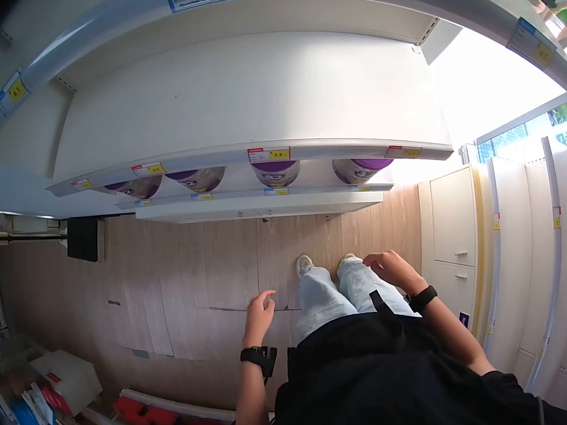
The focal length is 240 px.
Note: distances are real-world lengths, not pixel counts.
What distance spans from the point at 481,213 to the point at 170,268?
1654 millimetres

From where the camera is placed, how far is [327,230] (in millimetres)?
1318

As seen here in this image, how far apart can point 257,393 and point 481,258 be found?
1.011 m

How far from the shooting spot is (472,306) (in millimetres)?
774

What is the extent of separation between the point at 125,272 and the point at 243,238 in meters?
0.857

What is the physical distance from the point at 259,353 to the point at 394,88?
570mm

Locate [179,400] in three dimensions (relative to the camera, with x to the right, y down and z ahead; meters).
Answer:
(-0.824, 1.354, 1.262)

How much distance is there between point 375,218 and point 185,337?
1.353 metres

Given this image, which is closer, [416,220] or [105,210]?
[105,210]

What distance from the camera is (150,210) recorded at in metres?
0.797

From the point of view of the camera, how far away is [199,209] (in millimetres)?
814

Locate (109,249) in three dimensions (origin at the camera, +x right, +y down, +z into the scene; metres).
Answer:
(-1.201, 0.228, 1.329)

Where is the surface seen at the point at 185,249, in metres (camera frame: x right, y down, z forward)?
(-0.569, 0.206, 1.311)

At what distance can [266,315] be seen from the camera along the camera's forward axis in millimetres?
485

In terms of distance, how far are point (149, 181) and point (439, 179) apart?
129.9 centimetres

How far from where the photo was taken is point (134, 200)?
0.691 metres

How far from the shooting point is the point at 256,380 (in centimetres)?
36.4

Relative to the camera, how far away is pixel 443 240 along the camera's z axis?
104.4 cm

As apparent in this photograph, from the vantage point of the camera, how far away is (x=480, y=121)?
1364 millimetres
